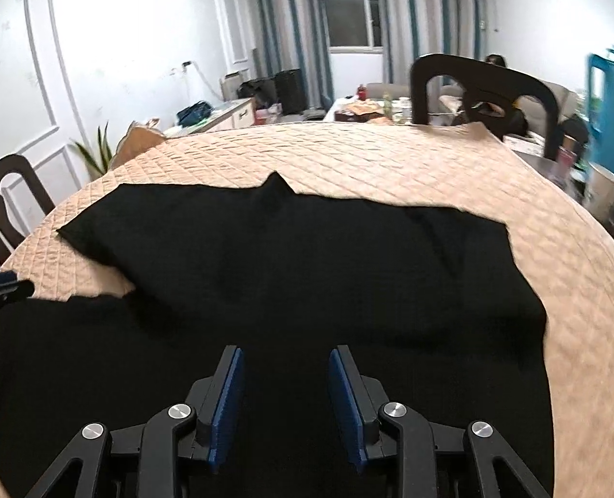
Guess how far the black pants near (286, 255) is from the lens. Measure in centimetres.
24.7 centimetres

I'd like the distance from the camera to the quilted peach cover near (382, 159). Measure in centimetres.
40.6 centimetres

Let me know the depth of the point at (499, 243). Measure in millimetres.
217 millimetres

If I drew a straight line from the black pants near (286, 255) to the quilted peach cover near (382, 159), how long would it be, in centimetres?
24.4 centimetres

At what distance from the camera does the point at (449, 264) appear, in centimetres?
21.0 centimetres

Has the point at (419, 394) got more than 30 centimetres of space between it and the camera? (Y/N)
N

